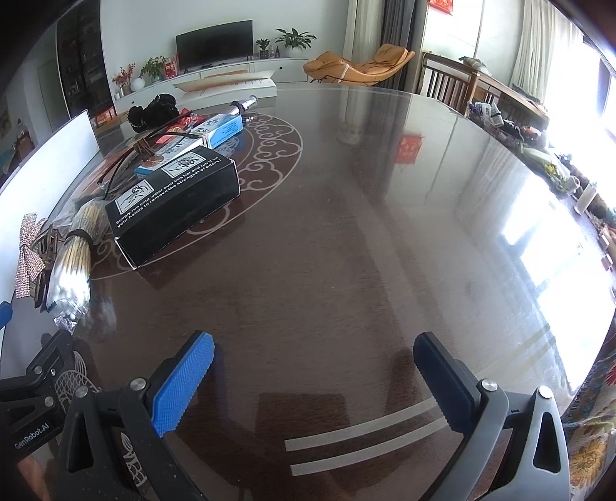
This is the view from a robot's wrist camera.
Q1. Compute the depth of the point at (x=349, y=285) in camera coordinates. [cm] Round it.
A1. 14 centimetres

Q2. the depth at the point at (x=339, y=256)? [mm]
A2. 153 millimetres

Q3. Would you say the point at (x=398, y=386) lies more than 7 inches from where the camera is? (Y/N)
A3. N

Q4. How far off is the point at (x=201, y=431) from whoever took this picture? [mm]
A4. 87 millimetres

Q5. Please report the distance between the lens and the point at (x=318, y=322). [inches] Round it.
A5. 5 inches

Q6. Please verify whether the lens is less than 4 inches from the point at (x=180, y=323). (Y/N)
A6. N

